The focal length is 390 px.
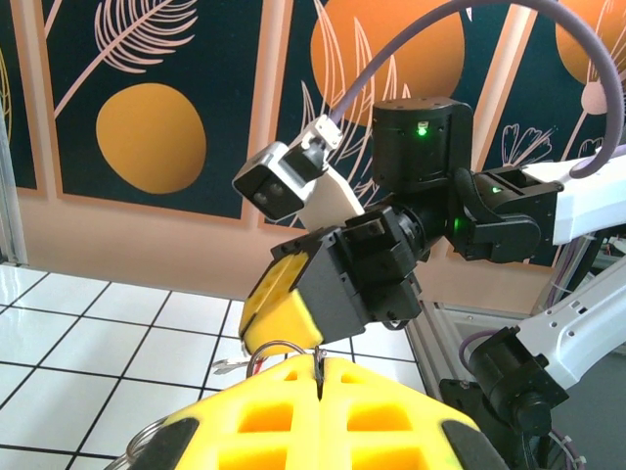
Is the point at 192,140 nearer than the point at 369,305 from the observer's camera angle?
No

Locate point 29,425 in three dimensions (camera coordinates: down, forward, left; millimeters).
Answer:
(195, 398, 292)

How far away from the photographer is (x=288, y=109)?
611mm

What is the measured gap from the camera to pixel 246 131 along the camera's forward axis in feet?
2.05

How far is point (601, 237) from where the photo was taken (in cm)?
66.7

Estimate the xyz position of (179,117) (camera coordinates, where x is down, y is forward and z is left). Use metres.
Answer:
(-0.191, 0.614, 0.210)

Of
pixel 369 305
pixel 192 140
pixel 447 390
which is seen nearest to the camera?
pixel 369 305

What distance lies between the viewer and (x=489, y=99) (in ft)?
1.99

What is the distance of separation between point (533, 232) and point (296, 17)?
0.45 metres

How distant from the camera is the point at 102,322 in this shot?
55.1 cm

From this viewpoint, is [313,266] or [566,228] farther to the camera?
[566,228]

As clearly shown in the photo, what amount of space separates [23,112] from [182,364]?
475mm

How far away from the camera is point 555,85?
600 millimetres

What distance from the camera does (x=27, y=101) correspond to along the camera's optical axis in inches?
23.65

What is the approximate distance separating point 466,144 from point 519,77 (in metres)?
0.42

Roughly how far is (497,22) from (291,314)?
0.58 m

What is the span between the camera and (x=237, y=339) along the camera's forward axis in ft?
1.87

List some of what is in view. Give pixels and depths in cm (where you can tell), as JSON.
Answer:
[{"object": "black joint", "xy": [421, 128], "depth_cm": 26.1}, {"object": "dark wall panel", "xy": [152, 137], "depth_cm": 62.7}, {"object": "thin wire keyring", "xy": [276, 343]}, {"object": "key", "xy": [227, 368]}]
